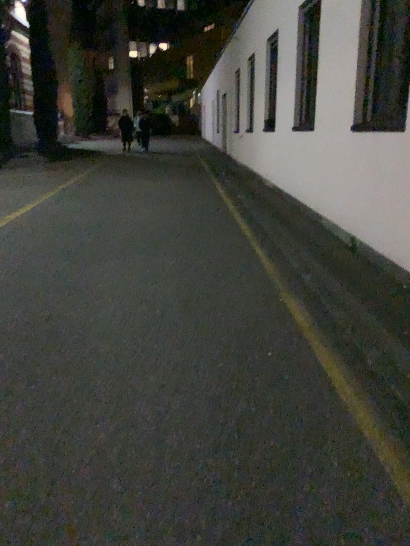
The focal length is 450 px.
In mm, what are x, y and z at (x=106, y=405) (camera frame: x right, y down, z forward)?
(-491, 698, 2277)

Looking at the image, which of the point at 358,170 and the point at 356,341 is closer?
the point at 356,341

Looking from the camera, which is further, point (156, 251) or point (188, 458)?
point (156, 251)

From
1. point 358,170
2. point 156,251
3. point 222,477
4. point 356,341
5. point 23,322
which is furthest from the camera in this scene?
point 156,251

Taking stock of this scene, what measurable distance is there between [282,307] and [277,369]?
952 millimetres

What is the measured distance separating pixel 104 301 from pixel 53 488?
1925mm

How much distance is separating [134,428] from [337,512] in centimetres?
94

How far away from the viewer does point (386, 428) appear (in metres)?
2.15

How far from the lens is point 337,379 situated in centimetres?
255

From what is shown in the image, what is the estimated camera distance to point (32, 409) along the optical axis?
2.24 metres

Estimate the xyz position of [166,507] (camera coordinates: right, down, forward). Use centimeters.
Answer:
(-14, 90, 169)

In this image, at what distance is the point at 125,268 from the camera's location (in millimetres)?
4309

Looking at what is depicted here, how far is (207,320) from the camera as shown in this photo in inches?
129

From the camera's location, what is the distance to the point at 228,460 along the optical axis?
1921 millimetres

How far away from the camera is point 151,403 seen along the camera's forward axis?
7.55 ft

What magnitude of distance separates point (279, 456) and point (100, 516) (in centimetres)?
77

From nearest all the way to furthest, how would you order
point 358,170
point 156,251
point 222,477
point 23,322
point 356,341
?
point 222,477, point 356,341, point 23,322, point 358,170, point 156,251

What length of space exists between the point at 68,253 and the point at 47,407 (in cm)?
265

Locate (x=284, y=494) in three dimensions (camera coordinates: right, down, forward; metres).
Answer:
(0.31, 0.88, 1.75)

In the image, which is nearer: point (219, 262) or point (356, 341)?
point (356, 341)

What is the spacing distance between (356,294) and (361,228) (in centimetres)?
103

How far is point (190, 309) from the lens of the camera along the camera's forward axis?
11.4 ft

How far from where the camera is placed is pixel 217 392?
7.89ft
